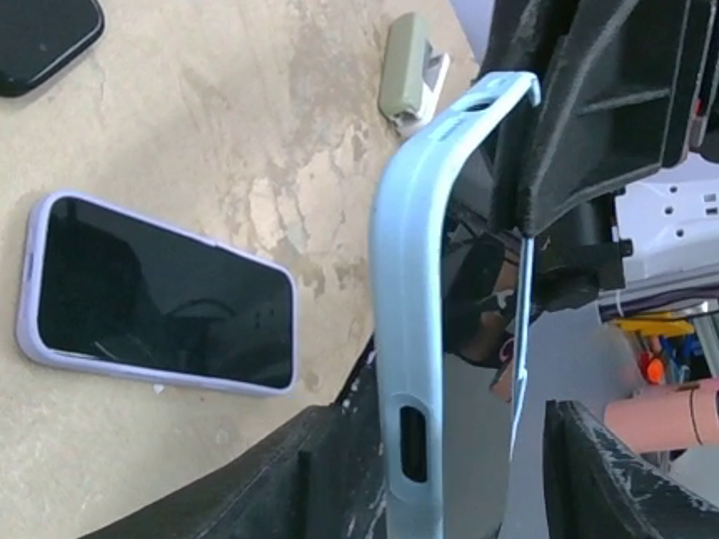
### distance camera the spot at <404, 431>
It's roughly 13.0 centimeters from the lens.

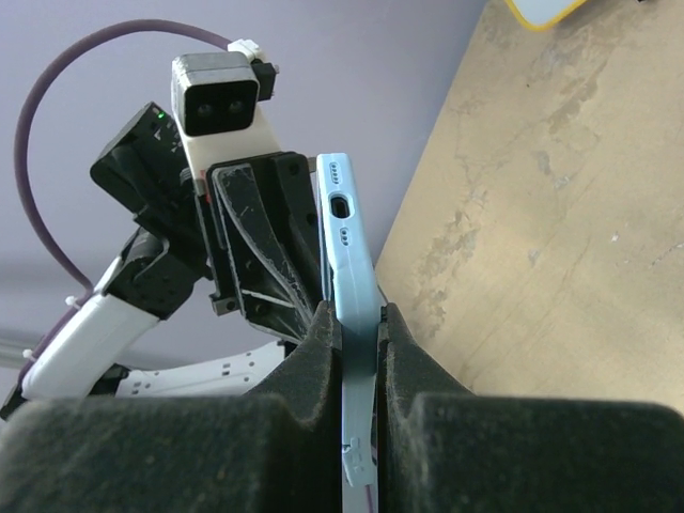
### distance camera the spot at <181, 45>
It's roughly 61.8 centimeters from the lens.

